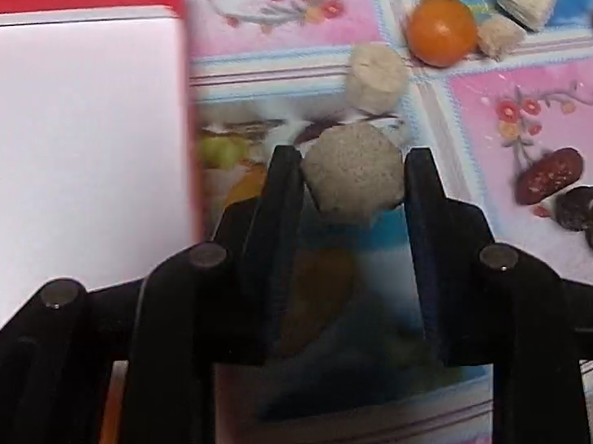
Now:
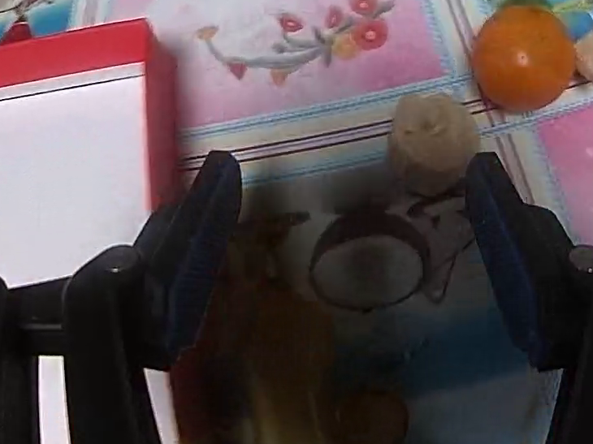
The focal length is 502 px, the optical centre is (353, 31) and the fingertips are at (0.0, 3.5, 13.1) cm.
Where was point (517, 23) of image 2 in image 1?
[440, 4]
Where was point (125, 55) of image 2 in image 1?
out of view
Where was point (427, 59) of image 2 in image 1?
[372, 29]
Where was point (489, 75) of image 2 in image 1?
[418, 39]
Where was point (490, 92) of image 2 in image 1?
[417, 51]
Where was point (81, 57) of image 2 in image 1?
out of view
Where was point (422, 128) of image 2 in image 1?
[372, 62]
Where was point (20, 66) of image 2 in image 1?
out of view
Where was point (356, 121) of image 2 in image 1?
[320, 63]
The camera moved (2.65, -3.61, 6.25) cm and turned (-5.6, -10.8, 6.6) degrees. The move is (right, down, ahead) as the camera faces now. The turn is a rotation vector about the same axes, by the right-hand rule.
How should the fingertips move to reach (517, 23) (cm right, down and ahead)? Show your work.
Same point in image 1: (440, 4)
Lens distortion: small
Corrected for the turn = (440, 4) rotated by (5.6, 10.8, -6.6) degrees = (537, -65)
Parallax in y = -65 - 23 = -88 px
Pixels from centre = -65 - 31 = -96 px
Depth = (focal length · move down - pixels from centre · move ahead) / parallax = (502 · (-3.61) - (-96) · 6.25) / (-88) = (-1812.22 - (-600)) / (-88) = -1212.22 / (-88) = 13.8 cm
Right of the camera ≈ 4.7 cm
Down from the camera ≈ -0.2 cm
From the fingertips = (right, down, depth) - fingertips = (4.7, -0.2, 13.8) - (0.0, 3.5, 13.1) = (4.7, -3.7, 0.7) cm
Is that point where the fingertips would close? no
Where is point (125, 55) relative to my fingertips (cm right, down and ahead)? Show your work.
Same point in image 1: out of view, so can't triangulate
Depth by eye ≈ 15.6 cm
Right of the camera ≈ -7.6 cm
Down from the camera ≈ 0.8 cm
From the fingertips = (right, down, depth) - fingertips = (-7.6, 0.8, 15.6) - (0.0, 3.5, 13.1) = (-7.6, -2.7, 2.5) cm
Is that point where the fingertips would close? no
